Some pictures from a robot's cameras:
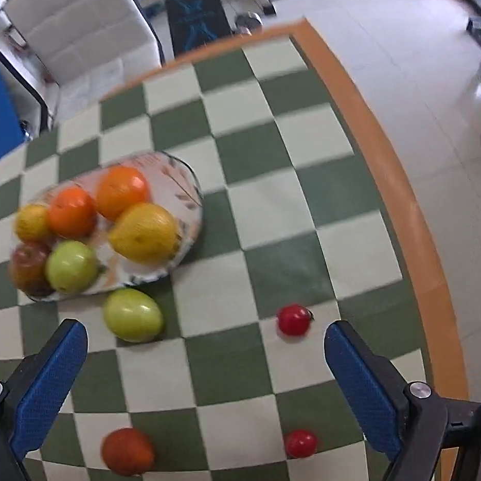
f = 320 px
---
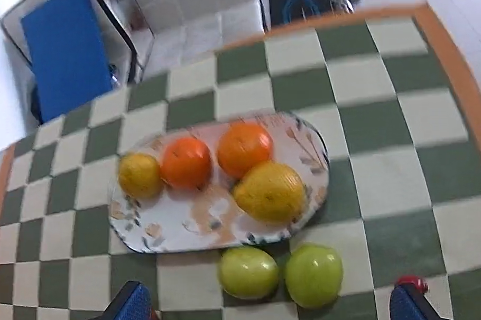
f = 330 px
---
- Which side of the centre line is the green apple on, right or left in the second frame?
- Right.
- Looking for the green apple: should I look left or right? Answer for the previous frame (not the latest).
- Left.
